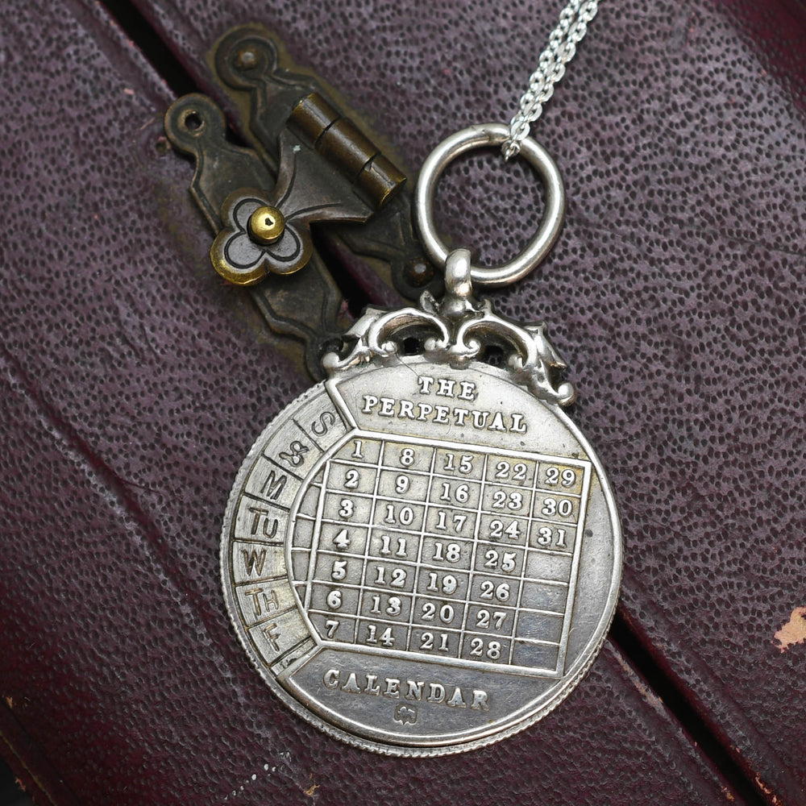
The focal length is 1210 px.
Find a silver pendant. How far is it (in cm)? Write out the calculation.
Pixel: (424, 533)
Endpoints: (390, 750), (487, 126)
Size in pixels = sqrt((487 - 390)^2 + (750 - 126)^2) = 631 px
Physical size: about 4.8 cm
Depth = focal length * physical size / size in pixels = 1210 * 4.8 / 631 = 9.2 cm
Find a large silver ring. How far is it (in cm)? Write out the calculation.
Pixel: (485, 141)
Endpoints: (437, 147), (545, 255)
Size in pixels = sqrt((545 - 437)^2 + (255 - 147)^2) = 153 px
Physical size: about 1.2 cm
Depth = focal length * physical size / size in pixels = 1210 * 1.2 / 153 = 9.5 cm
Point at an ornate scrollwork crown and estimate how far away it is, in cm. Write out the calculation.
Pixel: (455, 336)
Endpoints: (356, 321), (567, 365)
Size in pixels = sqrt((567 - 356)^2 + (365 - 321)^2) = 216 px
Physical size: about 1.7 cm
Depth = focal length * physical size / size in pixels = 1210 * 1.7 / 216 = 9.5 cm
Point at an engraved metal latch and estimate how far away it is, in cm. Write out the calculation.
Pixel: (293, 191)
Endpoints: (216, 43), (346, 324)
Size in pixels = sqrt((346 - 216)^2 + (324 - 43)^2) = 310 px
Physical size: about 2.5 cm
Depth = focal length * physical size / size in pixels = 1210 * 2.5 / 310 = 9.8 cm
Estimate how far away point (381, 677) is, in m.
0.092
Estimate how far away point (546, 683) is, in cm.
9.3
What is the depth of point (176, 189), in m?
0.099
